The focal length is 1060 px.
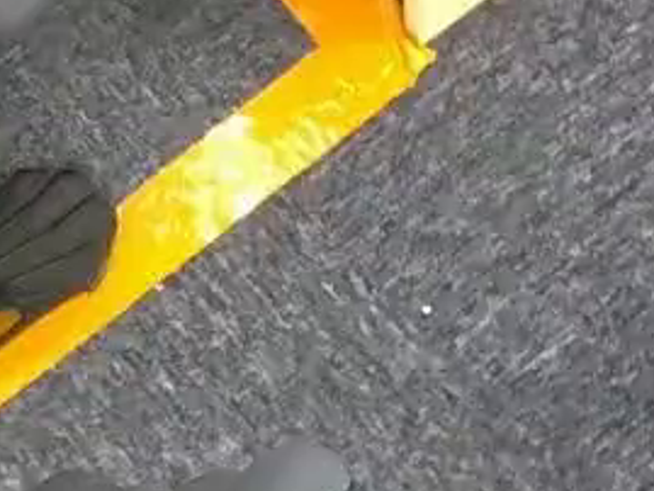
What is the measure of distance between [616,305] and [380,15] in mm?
237

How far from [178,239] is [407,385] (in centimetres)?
17.2

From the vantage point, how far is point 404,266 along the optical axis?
2.278 feet

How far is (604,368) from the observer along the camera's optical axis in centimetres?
67.5

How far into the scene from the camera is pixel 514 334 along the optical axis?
2.238 ft

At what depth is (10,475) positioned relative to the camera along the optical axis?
669 mm

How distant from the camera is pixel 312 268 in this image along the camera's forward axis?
2.282ft

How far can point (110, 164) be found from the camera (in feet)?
2.361

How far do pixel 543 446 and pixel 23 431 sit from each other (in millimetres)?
320

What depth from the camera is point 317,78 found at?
72.8 cm

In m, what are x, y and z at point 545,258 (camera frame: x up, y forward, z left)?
(-0.007, 0.692, -0.127)

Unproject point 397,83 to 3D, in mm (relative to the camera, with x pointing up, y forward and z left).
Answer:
(107, 724, -42)

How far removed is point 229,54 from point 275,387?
23.2cm

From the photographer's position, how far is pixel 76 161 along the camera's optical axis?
28.37 inches

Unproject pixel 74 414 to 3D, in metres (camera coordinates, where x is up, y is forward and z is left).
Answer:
(-0.112, 0.677, 0.165)

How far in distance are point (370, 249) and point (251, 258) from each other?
0.076m

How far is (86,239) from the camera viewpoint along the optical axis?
0.693 meters

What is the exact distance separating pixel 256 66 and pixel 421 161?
0.423 feet
